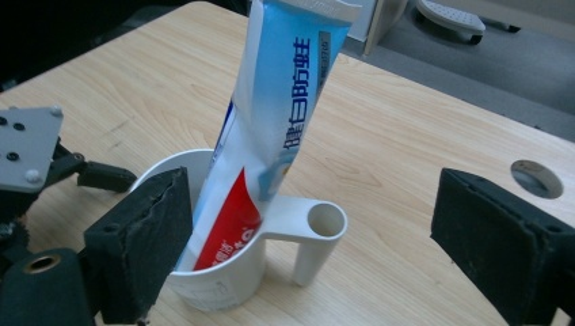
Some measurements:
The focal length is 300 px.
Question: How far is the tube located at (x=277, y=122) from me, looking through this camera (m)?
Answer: 0.117 meters

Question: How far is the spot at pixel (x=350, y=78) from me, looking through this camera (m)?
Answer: 0.394 meters

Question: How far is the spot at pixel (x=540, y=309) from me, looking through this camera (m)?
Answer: 0.062 meters

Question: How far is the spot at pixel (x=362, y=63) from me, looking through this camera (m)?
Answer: 0.417 meters

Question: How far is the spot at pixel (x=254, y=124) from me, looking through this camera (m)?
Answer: 0.119 meters

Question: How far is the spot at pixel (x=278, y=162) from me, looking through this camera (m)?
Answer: 0.123 meters

